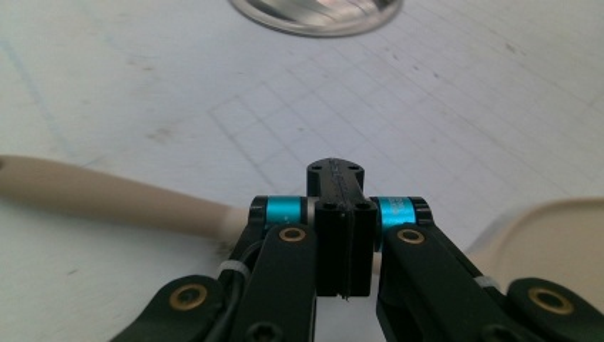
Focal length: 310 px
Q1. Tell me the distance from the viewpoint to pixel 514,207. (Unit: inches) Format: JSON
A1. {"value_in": 6}

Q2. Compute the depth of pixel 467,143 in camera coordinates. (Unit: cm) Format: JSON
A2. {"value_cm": 18}

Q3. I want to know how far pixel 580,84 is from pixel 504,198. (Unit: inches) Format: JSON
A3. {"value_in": 5}

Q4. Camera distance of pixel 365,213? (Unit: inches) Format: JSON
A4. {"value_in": 3}

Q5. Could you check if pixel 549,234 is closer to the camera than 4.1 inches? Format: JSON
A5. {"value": false}

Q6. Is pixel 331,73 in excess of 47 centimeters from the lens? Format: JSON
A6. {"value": false}

